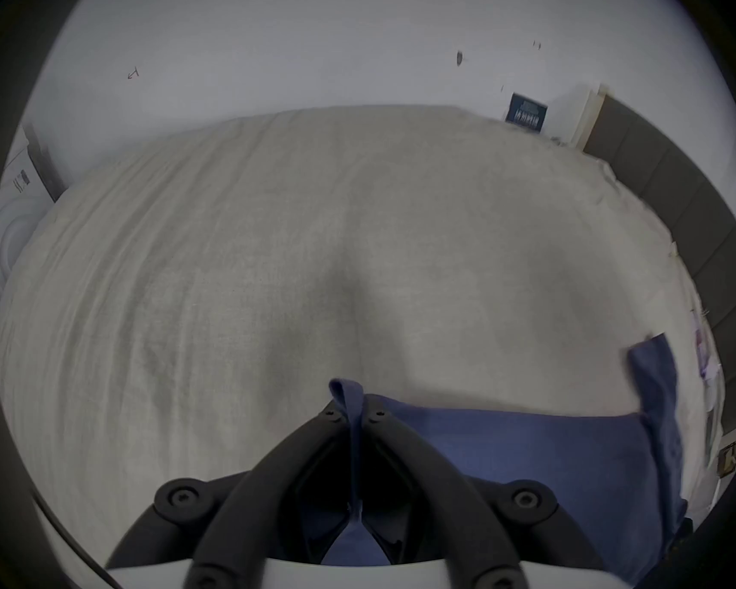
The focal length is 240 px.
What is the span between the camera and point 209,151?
0.333 meters

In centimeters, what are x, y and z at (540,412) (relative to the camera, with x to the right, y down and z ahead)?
(13.2, 8.9, 14.1)

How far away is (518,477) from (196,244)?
1.103ft

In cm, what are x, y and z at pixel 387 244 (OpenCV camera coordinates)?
(1.7, -4.5, 21.2)

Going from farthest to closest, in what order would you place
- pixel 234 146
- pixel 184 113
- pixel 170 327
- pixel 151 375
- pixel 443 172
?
pixel 184 113, pixel 234 146, pixel 443 172, pixel 170 327, pixel 151 375

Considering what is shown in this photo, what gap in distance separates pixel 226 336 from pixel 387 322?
0.117 meters

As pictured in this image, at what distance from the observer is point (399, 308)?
178 millimetres

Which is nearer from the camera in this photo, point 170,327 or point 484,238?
point 170,327

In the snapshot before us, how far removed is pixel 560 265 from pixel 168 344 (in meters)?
0.389

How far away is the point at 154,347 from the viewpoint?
13.9 cm

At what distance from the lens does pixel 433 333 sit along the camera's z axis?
0.555 ft

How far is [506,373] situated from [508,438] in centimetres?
4.8

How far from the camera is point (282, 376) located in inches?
5.67

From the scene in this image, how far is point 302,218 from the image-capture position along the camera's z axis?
224mm

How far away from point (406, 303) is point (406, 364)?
47 mm

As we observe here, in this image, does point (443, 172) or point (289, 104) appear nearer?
point (443, 172)

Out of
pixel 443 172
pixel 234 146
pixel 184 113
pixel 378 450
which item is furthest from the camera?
pixel 184 113

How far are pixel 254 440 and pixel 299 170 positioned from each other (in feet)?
0.973

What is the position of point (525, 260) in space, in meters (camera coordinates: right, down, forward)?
(0.164, -0.035, 0.219)

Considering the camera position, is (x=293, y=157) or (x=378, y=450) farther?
(x=293, y=157)

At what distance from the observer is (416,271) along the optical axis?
197 millimetres

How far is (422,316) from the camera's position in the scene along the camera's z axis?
17.6 centimetres

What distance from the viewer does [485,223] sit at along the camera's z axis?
24.4 centimetres
